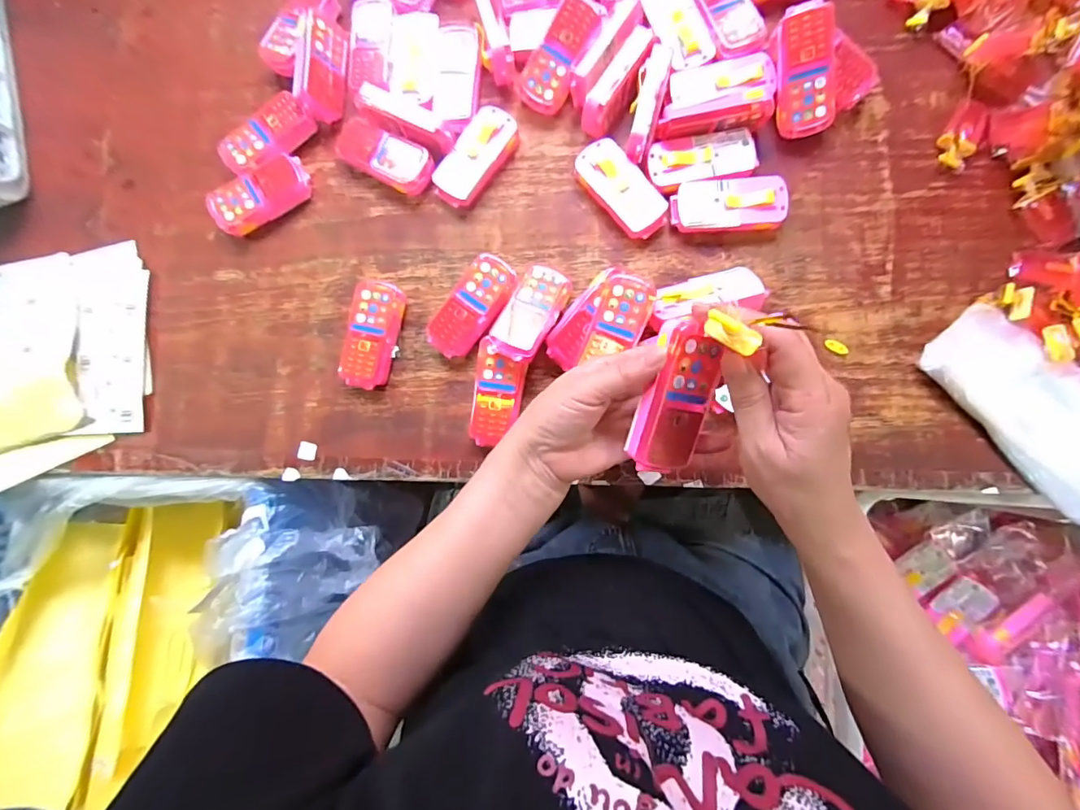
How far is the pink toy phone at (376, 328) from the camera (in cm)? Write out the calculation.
Edge pixels: (384, 281), (361, 388)
Physical span parallel to the image plane ≈ 10.8 cm
Apparent span = √((384 - 361)² + (388 - 281)²) = 109 px
Focal length ≈ 470 px
Depth = focal length · physical span / apparent span = 470 · 10.8 / 109 = 46.6 cm
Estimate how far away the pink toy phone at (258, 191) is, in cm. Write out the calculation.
Edge pixels: (214, 221), (305, 170)
Physical span parallel to the image plane ≈ 10.7 cm
Apparent span = √((305 - 214)² + (221 - 170)²) = 104 px
Depth = focal length · physical span / apparent span = 470 · 10.7 / 104 = 48.4 cm
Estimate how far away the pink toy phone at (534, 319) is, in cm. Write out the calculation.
Edge pixels: (556, 270), (504, 355)
Physical span parallel to the image plane ≈ 9.3 cm
Apparent span = √((556 - 504)² + (355 - 270)²) = 100 px
Depth = focal length · physical span / apparent span = 470 · 9.3 / 100 = 43.7 cm
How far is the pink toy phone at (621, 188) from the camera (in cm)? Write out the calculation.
Edge pixels: (583, 148), (659, 230)
Physical span parallel to the image plane ≈ 10.7 cm
Apparent span = √((659 - 583)² + (230 - 148)²) = 112 px
Depth = focal length · physical span / apparent span = 470 · 10.7 / 112 = 44.9 cm
